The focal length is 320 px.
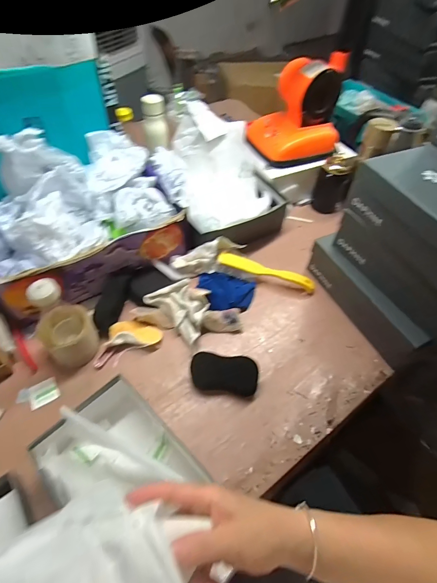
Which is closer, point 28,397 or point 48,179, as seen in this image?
point 28,397

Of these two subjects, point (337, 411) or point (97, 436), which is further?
point (337, 411)

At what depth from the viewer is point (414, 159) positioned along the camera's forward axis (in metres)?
0.539

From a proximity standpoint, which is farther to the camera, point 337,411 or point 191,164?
point 191,164

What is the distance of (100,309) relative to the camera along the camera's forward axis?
62.6 cm

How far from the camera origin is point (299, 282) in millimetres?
726

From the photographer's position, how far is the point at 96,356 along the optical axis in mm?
613

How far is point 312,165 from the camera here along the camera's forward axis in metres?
0.847

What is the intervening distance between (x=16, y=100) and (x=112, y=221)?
282 mm

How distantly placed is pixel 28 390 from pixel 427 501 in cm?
102.0

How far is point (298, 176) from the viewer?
0.905 meters

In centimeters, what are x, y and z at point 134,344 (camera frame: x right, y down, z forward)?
(-16.2, 10.2, 61.5)

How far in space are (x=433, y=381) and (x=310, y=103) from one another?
84.0cm

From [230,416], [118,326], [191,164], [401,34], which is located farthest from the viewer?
[401,34]

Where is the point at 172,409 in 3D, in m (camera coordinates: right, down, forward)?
(-0.082, 0.208, 0.566)

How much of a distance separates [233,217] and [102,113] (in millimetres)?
368

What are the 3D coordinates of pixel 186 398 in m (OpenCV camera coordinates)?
(-0.058, 0.194, 0.577)

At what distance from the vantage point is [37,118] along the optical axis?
0.657m

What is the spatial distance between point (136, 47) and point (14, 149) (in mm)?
2071

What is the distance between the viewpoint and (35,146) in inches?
25.33

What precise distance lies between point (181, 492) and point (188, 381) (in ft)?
0.959

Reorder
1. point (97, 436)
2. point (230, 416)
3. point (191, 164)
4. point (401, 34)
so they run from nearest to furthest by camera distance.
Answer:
1. point (97, 436)
2. point (230, 416)
3. point (191, 164)
4. point (401, 34)

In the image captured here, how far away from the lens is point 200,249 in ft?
2.362
